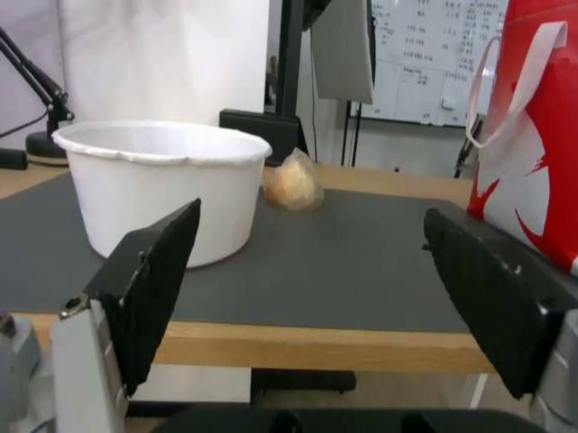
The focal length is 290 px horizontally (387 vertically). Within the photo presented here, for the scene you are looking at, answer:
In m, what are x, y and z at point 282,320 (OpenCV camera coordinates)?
(-0.007, 0.073, 0.273)

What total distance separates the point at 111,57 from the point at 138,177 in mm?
688

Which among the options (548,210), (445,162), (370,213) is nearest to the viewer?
(548,210)

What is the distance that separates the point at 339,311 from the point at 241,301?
0.098 metres

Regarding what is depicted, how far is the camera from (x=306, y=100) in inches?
113.62

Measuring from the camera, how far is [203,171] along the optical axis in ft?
0.916

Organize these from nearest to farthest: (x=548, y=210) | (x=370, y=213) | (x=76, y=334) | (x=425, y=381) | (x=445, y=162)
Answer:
(x=76, y=334), (x=548, y=210), (x=370, y=213), (x=425, y=381), (x=445, y=162)

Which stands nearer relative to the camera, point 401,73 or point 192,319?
point 192,319

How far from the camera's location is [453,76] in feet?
9.230

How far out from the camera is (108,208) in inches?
11.18

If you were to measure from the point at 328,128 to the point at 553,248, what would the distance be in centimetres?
271.2

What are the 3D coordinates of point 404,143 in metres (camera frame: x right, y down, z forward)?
(1.228, -0.589, 3.118)

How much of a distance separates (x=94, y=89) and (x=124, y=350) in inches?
36.15

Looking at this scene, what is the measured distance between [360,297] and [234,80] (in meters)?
0.659

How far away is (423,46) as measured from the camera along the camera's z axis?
106.60 inches

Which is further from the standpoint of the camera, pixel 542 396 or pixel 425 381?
pixel 425 381

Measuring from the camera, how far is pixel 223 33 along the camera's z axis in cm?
79.1

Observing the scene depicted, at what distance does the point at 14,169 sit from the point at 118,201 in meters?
0.411

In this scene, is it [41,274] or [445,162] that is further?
[445,162]

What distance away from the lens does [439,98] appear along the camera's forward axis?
2.857m

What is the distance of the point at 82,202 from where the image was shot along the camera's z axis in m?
0.304

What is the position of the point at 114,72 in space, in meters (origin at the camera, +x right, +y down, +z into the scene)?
(-0.479, -0.297, 0.793)

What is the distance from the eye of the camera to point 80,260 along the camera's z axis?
308 millimetres
